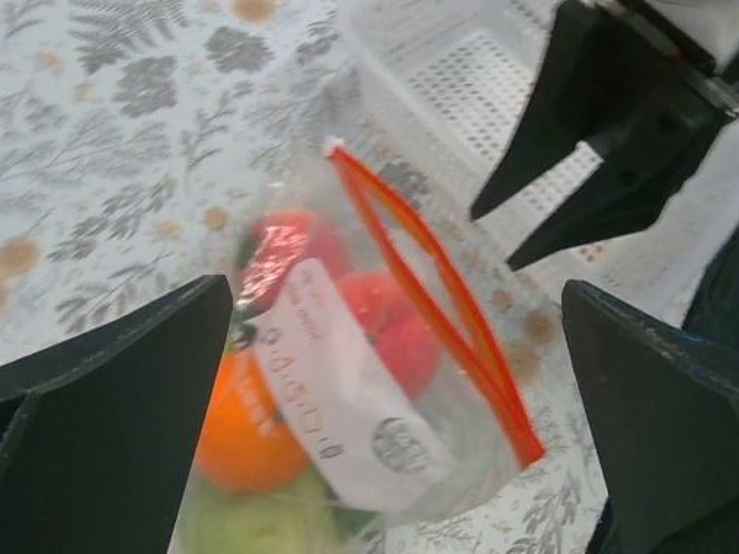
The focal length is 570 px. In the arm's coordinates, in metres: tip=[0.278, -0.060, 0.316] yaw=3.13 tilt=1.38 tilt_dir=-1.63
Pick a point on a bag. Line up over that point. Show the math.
Bag: at (367, 413)
Going straight down, the gripper lands at: (324, 388)
Error right in the picture ≈ 0.017 m
Error up in the picture ≈ -0.012 m
Picture right, in the arm's axes = (cos(yaw), sin(yaw)) = (cos(3.13), sin(3.13)) = (-1.000, 0.012)
Picture up, in the arm's axes = (-sin(yaw), cos(yaw)) = (-0.012, -1.000)
Move = error right × picture right + error up × picture up = 0.017 × (-1.000, 0.012) + (-0.012) × (-0.012, -1.000) = (-0.017, 0.012) m
New position = tip + move = (0.278, -0.060) + (-0.017, 0.012) = (0.261, -0.048) m
Length of the move = √((-0.017)² + 0.012²) = 0.021 m
Lined up already (within 0.02 m)? 0.021 ≥ 0.02, so no
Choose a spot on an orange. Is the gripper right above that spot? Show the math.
Orange: at (250, 452)
Going straight down, the gripper lands at: (324, 388)
Error right in the picture ≈ -0.028 m
Error up in the picture ≈ -0.021 m
Picture right, in the arm's axes = (cos(yaw), sin(yaw)) = (cos(3.13), sin(3.13)) = (-1.000, 0.012)
Picture up, in the arm's axes = (-sin(yaw), cos(yaw)) = (-0.012, -1.000)
Move = error right × picture right + error up × picture up = -0.028 × (-1.000, 0.012) + (-0.021) × (-0.012, -1.000) = (0.028, 0.021) m
New position = tip + move = (0.278, -0.060) + (0.028, 0.021) = (0.306, -0.039) m
Length of the move = √(0.028² + 0.021²) = 0.035 m
Lined up (within 0.02 m)? 0.035 ≥ 0.02, so no
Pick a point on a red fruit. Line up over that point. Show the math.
Red fruit: at (288, 237)
Going straight down, the gripper lands at: (324, 388)
Error right in the picture ≈ -0.021 m
Error up in the picture ≈ 0.096 m
Picture right, in the arm's axes = (cos(yaw), sin(yaw)) = (cos(3.13), sin(3.13)) = (-1.000, 0.012)
Picture up, in the arm's axes = (-sin(yaw), cos(yaw)) = (-0.012, -1.000)
Move = error right × picture right + error up × picture up = -0.021 × (-1.000, 0.012) + 0.096 × (-0.012, -1.000) = (0.020, -0.096) m
New position = tip + move = (0.278, -0.060) + (0.020, -0.096) = (0.298, -0.156) m
Length of the move = √(0.020² + (-0.096)²) = 0.098 m
Lined up already (within 0.02 m)? 0.098 ≥ 0.02, so no
